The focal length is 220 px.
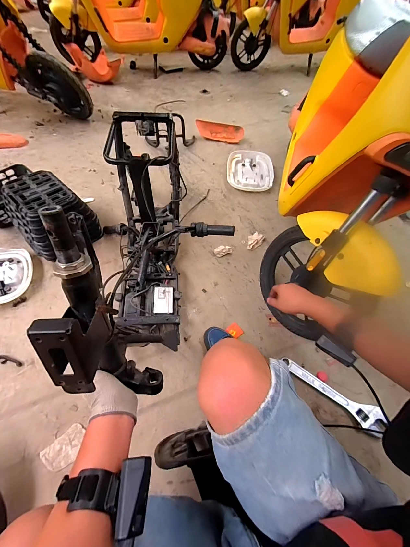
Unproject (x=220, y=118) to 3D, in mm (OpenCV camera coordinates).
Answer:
(122, -1250, 1815)

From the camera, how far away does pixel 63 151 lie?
150.2 cm

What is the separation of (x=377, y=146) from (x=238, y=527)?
2.433ft

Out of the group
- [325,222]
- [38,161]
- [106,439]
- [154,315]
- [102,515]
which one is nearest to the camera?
[102,515]

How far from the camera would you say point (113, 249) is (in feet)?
3.51

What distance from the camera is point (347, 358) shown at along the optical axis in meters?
0.43

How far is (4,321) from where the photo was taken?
82.8 centimetres

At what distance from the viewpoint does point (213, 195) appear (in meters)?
1.31

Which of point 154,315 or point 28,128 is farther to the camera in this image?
point 28,128

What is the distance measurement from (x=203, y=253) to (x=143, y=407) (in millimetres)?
657

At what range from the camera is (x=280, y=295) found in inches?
22.85

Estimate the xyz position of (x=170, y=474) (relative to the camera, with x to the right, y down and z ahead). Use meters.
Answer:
(-0.098, 0.568, 0.633)

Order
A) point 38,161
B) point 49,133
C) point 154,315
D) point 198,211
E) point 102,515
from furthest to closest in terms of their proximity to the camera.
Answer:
1. point 49,133
2. point 38,161
3. point 198,211
4. point 154,315
5. point 102,515

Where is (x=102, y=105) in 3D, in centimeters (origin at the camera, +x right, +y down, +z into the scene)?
(-88.0, -143.4, 191.8)

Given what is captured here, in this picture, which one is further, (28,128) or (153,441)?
(28,128)

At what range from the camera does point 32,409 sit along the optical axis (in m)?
0.69

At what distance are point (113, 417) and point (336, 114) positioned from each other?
4.115 feet

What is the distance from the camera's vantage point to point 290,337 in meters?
0.88

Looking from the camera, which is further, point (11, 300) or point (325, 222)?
point (11, 300)

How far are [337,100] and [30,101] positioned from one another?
2.30 meters

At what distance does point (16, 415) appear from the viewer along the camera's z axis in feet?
2.25

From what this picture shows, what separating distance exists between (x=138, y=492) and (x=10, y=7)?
2.29m

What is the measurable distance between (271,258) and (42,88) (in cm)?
188.6
